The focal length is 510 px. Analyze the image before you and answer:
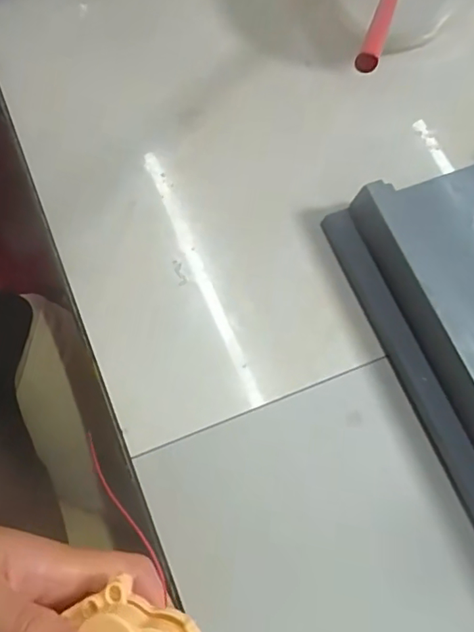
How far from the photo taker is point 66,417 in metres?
0.362

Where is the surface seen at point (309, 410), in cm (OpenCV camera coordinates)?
(3.2, 4.5, 27.5)

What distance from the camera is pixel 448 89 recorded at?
35.8 centimetres

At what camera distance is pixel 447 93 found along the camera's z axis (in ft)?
1.181

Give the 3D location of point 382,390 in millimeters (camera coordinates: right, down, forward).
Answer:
(68, 35, 281)

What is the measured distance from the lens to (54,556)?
0.213m

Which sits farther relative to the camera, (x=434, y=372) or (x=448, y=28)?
(x=448, y=28)

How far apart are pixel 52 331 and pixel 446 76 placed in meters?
0.329

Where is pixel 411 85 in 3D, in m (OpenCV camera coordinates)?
(0.108, -0.153, 0.350)

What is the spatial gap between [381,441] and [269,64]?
0.229 metres

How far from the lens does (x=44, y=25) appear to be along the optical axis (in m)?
0.311

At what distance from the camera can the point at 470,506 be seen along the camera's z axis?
27.1 cm

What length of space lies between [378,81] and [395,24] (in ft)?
0.109

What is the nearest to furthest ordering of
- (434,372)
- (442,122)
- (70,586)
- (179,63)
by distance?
(70,586)
(434,372)
(179,63)
(442,122)

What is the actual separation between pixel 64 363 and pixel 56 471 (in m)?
0.078

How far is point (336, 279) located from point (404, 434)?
0.277 feet

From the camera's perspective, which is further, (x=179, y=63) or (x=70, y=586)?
(x=179, y=63)

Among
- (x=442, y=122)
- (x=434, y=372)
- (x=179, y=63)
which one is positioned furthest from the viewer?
(x=442, y=122)

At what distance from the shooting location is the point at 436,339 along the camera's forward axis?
0.265 metres

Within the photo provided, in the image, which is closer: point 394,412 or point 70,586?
point 70,586

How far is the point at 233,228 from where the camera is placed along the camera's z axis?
0.970 ft

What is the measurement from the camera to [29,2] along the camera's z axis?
31.2 centimetres

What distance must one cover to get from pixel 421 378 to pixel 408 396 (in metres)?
0.012
